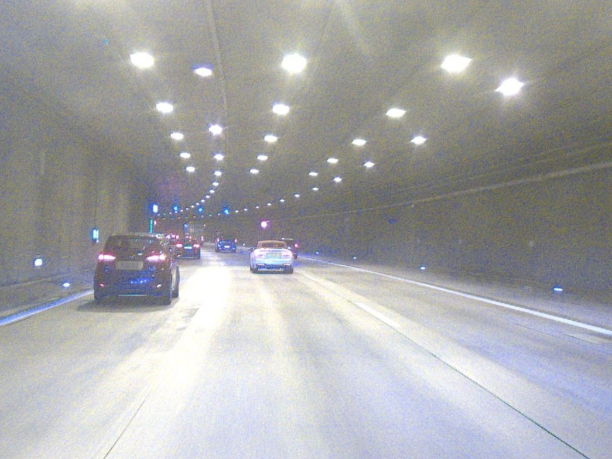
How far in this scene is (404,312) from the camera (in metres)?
20.2

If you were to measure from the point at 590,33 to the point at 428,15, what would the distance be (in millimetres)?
2876

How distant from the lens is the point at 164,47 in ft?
62.8

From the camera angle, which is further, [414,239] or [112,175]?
[414,239]

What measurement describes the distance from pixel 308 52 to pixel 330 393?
10731mm

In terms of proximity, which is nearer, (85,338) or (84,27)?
(85,338)

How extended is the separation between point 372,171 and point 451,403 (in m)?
40.5

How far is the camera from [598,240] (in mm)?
27486

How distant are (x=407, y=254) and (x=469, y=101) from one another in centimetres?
3185

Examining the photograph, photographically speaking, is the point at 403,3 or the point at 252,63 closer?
the point at 403,3

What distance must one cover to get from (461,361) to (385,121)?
17534 millimetres

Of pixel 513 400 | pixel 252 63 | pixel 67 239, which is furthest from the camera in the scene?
pixel 67 239

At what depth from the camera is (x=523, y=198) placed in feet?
115

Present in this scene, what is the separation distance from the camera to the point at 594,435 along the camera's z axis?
747cm

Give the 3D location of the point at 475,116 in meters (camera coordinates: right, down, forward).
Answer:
(4.82, -3.06, 27.02)

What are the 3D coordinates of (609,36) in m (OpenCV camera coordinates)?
(5.24, -3.17, 16.38)

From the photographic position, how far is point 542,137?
30.4 m

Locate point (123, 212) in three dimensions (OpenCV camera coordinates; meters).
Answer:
(-9.40, -0.83, 48.67)

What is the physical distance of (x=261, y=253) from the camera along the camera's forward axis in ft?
132

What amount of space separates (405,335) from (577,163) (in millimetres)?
16323

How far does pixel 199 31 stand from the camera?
57.4 feet

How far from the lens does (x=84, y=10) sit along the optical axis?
15.3 meters

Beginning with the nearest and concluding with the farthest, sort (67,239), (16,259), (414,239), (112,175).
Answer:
(16,259)
(67,239)
(112,175)
(414,239)
